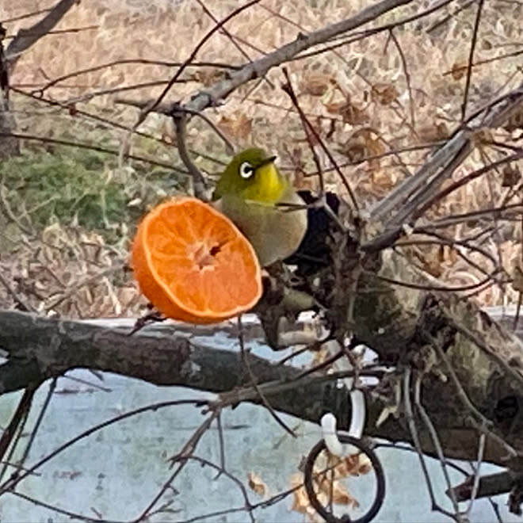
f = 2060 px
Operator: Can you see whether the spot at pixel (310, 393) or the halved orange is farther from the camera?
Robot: the spot at pixel (310, 393)
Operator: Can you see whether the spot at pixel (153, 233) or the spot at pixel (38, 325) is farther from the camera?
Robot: the spot at pixel (38, 325)
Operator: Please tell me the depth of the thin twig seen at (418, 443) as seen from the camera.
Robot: 98.2 centimetres
